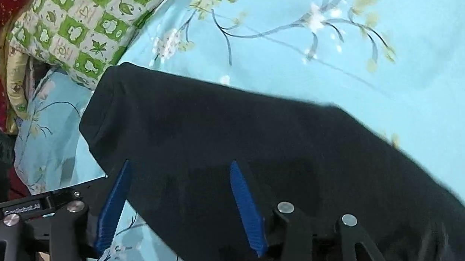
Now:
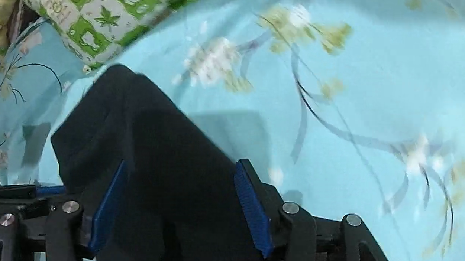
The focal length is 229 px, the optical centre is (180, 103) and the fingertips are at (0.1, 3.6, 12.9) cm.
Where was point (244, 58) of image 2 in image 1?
[185, 31]
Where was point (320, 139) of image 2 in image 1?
[242, 45]
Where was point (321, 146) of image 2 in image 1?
[244, 48]
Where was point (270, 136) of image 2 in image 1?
[213, 60]
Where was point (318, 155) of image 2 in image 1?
[244, 54]
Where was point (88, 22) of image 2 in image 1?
[86, 54]
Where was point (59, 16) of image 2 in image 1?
[65, 56]
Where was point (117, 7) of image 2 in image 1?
[102, 37]
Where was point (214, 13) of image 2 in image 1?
[163, 17]
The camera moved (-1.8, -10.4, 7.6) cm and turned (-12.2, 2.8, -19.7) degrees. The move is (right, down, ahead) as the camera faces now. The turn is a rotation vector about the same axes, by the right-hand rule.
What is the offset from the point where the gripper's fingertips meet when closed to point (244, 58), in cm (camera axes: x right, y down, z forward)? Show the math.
In image 1: (185, 31)
Lens distortion: small
Corrected for the turn = (185, 31) rotated by (12.2, -2.8, 19.7) degrees = (209, -21)
Parallax in y = -21 - 58 = -79 px
Pixels from centre = -21 - 103 = -124 px
Depth = (focal length * move down - pixels from centre * move ahead) / parallax = (229 * (-10.4) - (-124) * 7.6) / (-79) = (-2381.6 - (-942.4)) / (-79) = -1439.2 / (-79) = 18.2 cm
Right of the camera: about 5.3 cm
Down from the camera: about -3.7 cm
Offset = (right, down, depth) - fingertips = (5.3, -3.7, 18.2) - (0.1, 3.6, 12.9) = (5.2, -7.3, 5.3) cm
Would closing now pinch that exact spot? no
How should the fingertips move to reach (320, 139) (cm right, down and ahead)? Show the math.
In image 1: (242, 45)
Lens distortion: large, but it mostly cancels out here
Corrected for the turn = (242, 45) rotated by (12.2, -2.8, 19.7) degrees = (259, 16)
Parallax in y = 16 - 139 = -123 px
Pixels from centre = 16 - 103 = -87 px
Depth = (focal length * move down - pixels from centre * move ahead) / parallax = (229 * (-10.4) - (-87) * 7.6) / (-123) = (-2381.6 - (-661.2)) / (-123) = -1720.4 / (-123) = 14.0 cm
Right of the camera: about 10.1 cm
Down from the camera: about 2.6 cm
Offset = (right, down, depth) - fingertips = (10.1, 2.6, 14.0) - (0.1, 3.6, 12.9) = (10.0, -1.0, 1.1) cm
Would closing now pinch that exact spot? no
